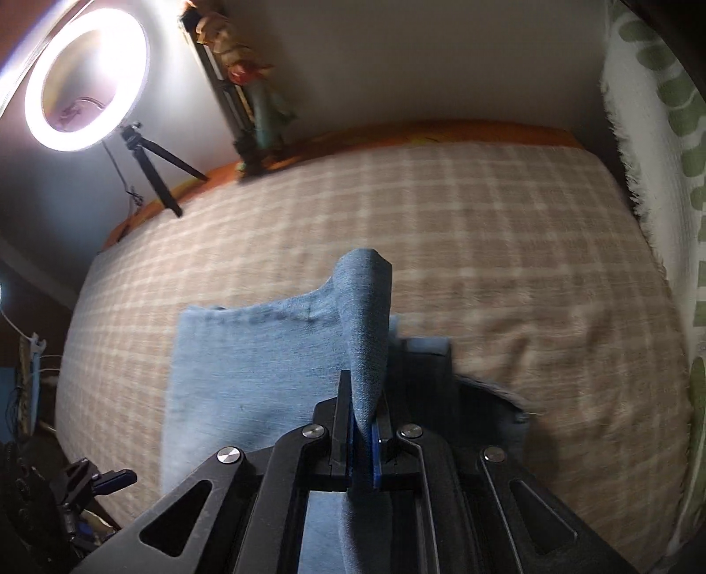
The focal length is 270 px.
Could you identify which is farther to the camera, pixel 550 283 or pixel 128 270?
pixel 128 270

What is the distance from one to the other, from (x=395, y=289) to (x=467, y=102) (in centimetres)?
28.0

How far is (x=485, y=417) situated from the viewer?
5.21 inches

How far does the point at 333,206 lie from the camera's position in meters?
0.28

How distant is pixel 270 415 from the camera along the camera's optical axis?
0.17m

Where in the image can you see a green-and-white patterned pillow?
(662, 176)

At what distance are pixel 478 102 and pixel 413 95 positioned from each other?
8.8cm

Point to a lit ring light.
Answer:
(84, 74)

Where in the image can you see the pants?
[366,317]

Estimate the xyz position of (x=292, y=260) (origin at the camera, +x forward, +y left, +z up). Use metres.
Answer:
(0.263, 0.062, 0.042)

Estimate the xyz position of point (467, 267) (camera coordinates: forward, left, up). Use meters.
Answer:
(0.213, -0.094, 0.030)

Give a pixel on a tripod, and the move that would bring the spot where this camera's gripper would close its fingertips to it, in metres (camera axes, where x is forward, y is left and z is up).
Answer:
[147, 166], offset (0.170, 0.335, 0.256)

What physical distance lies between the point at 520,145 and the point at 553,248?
0.549 feet

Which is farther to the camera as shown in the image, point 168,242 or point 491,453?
point 168,242

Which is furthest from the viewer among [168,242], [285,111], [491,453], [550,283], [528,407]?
[168,242]

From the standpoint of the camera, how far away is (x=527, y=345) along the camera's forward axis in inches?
6.83

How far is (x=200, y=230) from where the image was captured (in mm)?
335

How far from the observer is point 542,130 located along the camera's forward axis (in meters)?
0.26

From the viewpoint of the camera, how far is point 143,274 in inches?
13.50

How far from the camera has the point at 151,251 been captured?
36.3 centimetres

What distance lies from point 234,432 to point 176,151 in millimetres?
476
